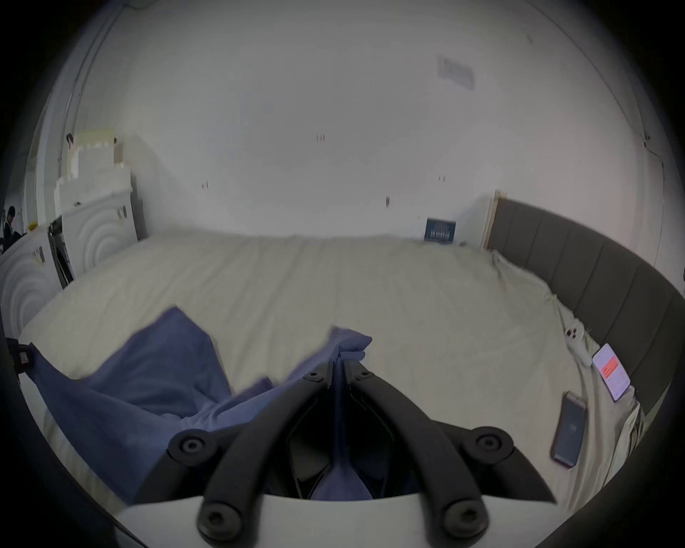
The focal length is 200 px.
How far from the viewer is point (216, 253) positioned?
669 millimetres

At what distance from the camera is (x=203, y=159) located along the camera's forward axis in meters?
0.804

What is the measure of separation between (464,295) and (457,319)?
0.403ft

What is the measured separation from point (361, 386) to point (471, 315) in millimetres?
451

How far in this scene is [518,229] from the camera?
656mm

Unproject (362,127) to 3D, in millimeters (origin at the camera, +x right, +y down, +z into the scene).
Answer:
(89, -677, 773)

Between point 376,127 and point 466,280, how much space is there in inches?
30.10

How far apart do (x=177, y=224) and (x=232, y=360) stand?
45.70 inches

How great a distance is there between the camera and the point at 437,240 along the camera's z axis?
101.2 cm

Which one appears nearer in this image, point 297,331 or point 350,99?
point 297,331

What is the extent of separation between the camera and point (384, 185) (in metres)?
0.897

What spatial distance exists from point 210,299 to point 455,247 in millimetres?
987

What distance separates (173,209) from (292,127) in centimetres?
85.7

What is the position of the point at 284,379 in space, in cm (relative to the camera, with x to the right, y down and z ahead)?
(-8.7, 15.7, 26.9)

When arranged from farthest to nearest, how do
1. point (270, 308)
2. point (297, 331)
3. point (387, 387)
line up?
point (270, 308), point (297, 331), point (387, 387)

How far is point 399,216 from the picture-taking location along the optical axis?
3.155 feet

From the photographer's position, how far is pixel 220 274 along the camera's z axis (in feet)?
1.726

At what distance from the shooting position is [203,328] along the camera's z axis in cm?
33.3

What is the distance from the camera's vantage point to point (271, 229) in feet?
3.239

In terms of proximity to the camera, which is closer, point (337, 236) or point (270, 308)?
point (270, 308)

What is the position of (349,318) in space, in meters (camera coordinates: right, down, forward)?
(0.014, 0.090, 0.406)

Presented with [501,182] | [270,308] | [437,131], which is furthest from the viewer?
[501,182]

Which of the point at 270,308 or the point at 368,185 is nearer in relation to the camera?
the point at 270,308
